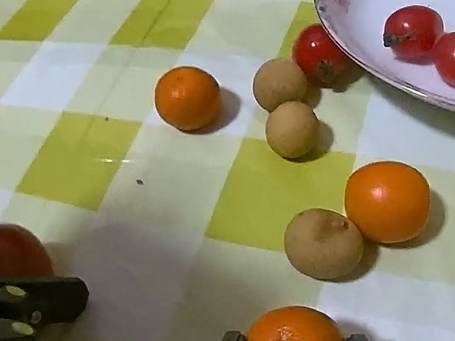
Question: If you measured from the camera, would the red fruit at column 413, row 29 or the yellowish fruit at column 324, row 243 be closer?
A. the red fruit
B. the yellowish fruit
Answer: B. the yellowish fruit

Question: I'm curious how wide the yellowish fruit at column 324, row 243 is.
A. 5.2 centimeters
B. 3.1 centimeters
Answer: B. 3.1 centimeters

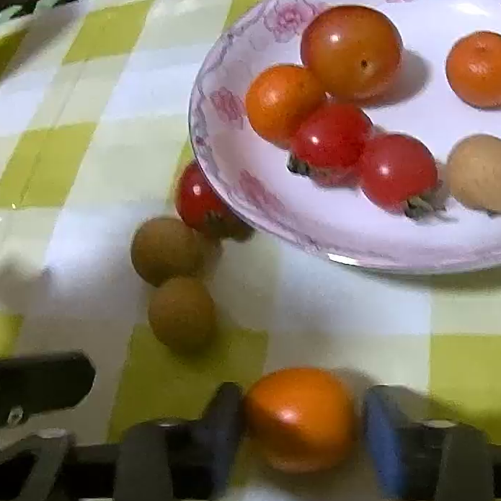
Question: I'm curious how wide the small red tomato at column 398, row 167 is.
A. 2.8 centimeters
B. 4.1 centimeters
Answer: A. 2.8 centimeters

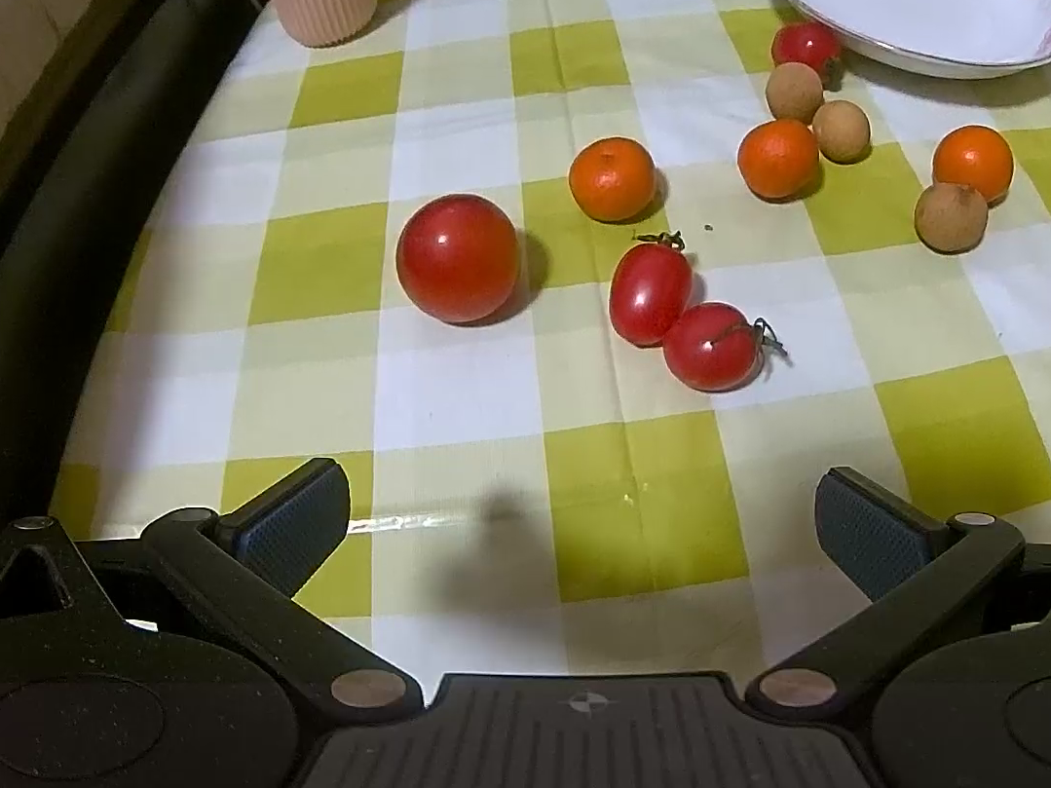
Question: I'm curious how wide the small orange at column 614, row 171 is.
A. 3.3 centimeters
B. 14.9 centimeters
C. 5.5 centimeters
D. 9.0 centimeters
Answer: A. 3.3 centimeters

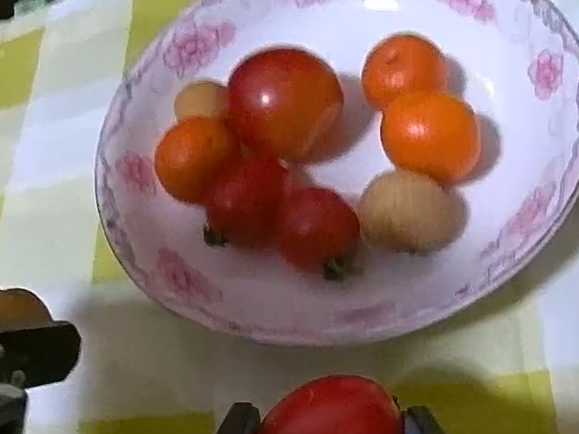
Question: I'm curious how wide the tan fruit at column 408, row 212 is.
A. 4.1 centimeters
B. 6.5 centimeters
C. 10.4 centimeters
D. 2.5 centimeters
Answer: D. 2.5 centimeters

